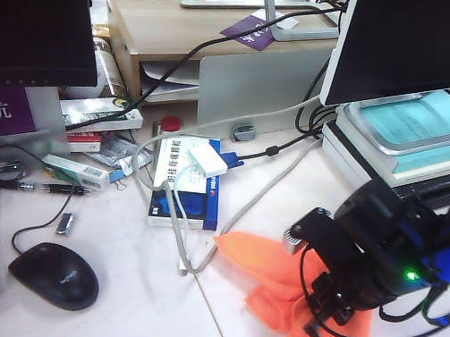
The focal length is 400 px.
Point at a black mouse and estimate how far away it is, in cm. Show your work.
Pixel: (50, 268)
Endpoints: (25, 251), (95, 299)
Apparent size = √((95 − 25)² + (299 − 251)²) = 85 px
True size ≈ 10.5 cm
Distance from the camera = focal length × true size ÷ apparent size = 400 × 10.5 ÷ 85 = 49.4 cm
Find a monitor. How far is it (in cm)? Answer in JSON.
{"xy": [408, 42], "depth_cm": 54.5}
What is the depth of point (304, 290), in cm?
48.7
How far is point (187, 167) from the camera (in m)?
0.643
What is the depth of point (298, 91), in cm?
74.3
